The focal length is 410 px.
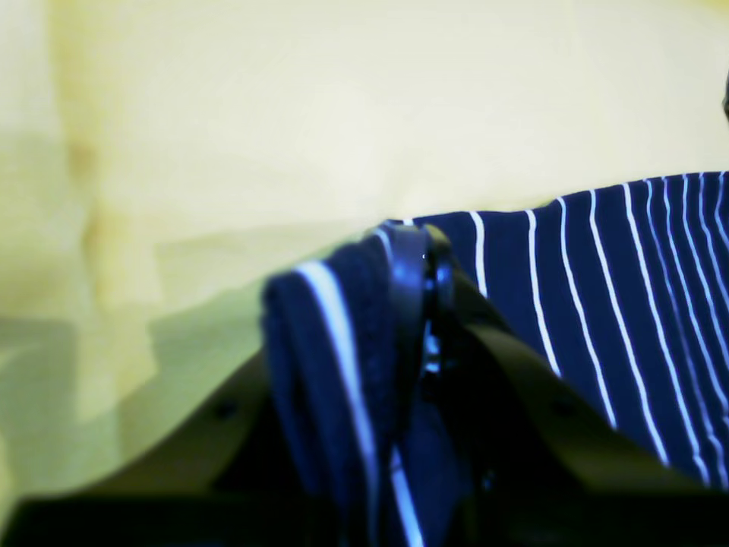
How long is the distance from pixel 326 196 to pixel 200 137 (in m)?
0.047

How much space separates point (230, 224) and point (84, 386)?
0.063m

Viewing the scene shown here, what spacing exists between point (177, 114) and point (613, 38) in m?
0.293

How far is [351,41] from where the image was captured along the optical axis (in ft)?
0.574

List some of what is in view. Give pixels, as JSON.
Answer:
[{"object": "T-shirt", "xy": [662, 305]}]

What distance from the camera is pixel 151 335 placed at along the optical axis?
0.129m

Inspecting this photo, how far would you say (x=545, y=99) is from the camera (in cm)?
23.2

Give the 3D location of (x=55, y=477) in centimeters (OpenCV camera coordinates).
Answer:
(-8.2, 5.5, 11.5)

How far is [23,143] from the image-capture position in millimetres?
119

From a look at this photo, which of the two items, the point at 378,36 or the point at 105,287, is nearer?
the point at 105,287

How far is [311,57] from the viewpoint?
16.5 cm

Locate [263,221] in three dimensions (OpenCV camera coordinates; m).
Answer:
(-0.035, -0.018, 0.148)

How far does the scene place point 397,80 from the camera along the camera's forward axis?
184 mm

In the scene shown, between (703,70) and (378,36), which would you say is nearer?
(378,36)

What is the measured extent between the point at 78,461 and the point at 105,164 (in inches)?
3.35

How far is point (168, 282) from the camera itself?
0.436 ft

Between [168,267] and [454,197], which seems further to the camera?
[454,197]

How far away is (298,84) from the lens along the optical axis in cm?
16.1
